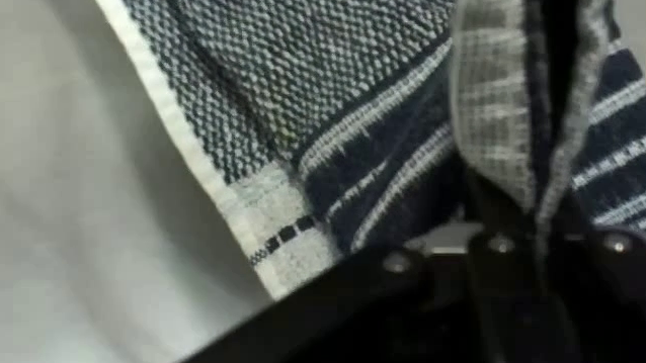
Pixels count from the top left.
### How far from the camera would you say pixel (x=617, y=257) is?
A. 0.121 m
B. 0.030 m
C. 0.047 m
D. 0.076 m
A.

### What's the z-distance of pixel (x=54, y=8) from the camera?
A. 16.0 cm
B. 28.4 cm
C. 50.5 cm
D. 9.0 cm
B.

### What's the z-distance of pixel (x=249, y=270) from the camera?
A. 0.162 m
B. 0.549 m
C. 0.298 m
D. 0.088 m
C.

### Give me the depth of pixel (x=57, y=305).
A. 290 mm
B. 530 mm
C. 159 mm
A.

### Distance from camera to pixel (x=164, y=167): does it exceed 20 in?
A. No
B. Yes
A.

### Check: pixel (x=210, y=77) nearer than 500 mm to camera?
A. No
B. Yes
B.

